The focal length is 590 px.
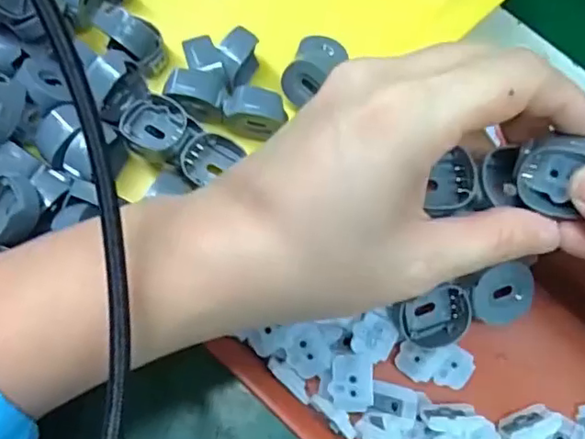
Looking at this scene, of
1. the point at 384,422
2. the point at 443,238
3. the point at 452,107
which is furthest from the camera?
the point at 384,422

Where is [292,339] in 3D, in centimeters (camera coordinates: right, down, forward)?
(0.0, 4.6, 23.0)

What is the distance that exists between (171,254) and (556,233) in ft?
0.404

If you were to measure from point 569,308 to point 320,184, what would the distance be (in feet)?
0.486

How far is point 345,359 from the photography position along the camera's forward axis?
23.2 centimetres

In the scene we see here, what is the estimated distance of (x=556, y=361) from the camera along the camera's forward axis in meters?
0.249

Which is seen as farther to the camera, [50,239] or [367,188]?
[50,239]

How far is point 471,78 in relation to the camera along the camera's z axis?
0.161m

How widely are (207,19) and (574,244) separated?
20.5 cm

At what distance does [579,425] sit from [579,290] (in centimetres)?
5.5

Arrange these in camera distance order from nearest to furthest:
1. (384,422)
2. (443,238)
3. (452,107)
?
1. (452,107)
2. (443,238)
3. (384,422)

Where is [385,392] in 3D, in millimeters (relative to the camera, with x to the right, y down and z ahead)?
(36, 67, 230)

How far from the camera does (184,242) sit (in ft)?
0.559

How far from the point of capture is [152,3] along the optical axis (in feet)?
0.993

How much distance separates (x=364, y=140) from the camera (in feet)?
0.520

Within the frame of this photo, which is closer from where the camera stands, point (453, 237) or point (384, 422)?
point (453, 237)

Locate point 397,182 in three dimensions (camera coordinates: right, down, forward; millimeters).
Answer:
(28, -10, 161)

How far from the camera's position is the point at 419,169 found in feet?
0.530

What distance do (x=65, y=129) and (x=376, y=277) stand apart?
156mm

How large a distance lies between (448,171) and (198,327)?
0.098 metres

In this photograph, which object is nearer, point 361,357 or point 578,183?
point 578,183

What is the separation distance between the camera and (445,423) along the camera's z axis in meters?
0.216

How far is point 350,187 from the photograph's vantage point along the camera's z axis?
6.30 inches
